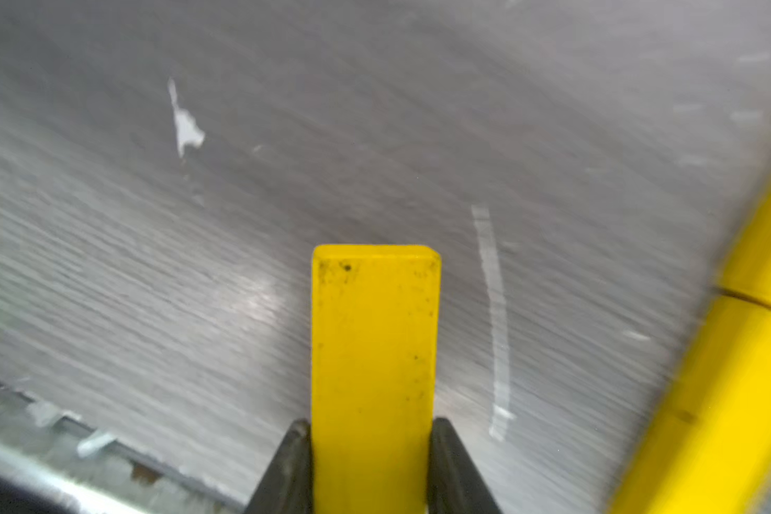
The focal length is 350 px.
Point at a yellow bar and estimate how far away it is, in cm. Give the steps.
Position in the image: (373, 283)
Endpoints: (311, 406), (431, 407)
Size in pixels = √((431 - 311)² + (407 - 406)²) = 120 px
Physical size ≈ 2.7 cm
Depth = focal length · physical size / size in pixels = 350 · 2.7 / 120 = 7.9 cm
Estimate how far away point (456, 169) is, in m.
0.108
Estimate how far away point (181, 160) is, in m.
0.104
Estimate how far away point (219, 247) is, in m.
0.108
